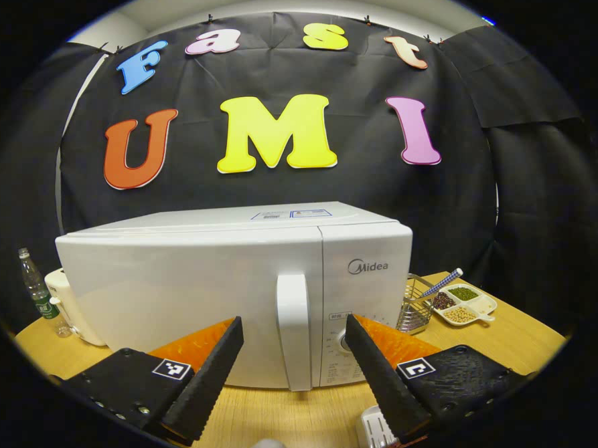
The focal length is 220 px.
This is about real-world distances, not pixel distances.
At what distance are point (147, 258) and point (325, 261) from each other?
0.134 metres

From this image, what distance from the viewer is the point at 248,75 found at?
539 millimetres

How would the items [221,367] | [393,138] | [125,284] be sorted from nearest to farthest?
[221,367] < [125,284] < [393,138]

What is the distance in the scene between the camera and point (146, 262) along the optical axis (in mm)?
133

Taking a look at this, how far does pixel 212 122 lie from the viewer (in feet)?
1.791

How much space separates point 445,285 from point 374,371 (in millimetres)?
224

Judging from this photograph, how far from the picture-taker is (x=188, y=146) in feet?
1.772

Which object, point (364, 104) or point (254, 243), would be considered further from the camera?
point (364, 104)

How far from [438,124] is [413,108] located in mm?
114

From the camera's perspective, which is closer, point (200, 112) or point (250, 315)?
point (250, 315)

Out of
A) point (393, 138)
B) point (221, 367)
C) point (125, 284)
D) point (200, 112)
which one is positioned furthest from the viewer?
point (393, 138)

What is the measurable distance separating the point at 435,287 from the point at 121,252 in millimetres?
367

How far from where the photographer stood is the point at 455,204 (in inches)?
22.72

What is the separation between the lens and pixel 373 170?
0.611 m

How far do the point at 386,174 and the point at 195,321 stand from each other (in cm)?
65.0

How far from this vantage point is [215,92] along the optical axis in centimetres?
53.2

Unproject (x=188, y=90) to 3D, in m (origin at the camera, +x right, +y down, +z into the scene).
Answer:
(-0.370, -0.510, 0.512)

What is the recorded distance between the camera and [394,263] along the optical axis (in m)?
0.140

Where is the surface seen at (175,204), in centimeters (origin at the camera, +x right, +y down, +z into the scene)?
(-36.0, -6.3, 54.7)

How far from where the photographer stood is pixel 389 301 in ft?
0.480

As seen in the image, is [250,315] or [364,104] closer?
[250,315]

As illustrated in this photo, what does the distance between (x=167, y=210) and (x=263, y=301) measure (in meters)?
0.546

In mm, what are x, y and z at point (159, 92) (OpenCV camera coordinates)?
(-491, -526, 489)
